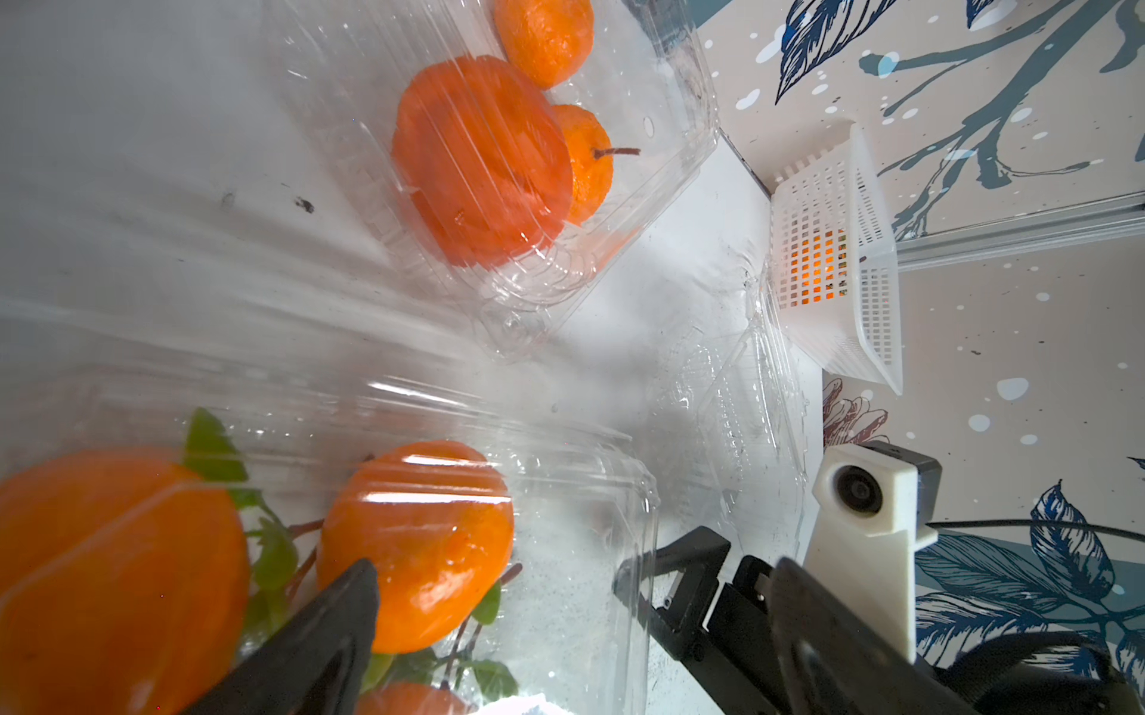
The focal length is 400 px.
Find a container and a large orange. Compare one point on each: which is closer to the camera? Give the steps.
Container: at (125, 398), depth ≈ 12.2 cm
Large orange: at (479, 152), depth ≈ 14.6 cm
Depths: 12.2 < 14.6
Closer to the camera: container
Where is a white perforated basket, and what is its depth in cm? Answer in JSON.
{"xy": [832, 236], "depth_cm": 47.2}
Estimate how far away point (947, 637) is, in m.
0.579
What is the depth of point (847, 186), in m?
0.468
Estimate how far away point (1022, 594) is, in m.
0.535
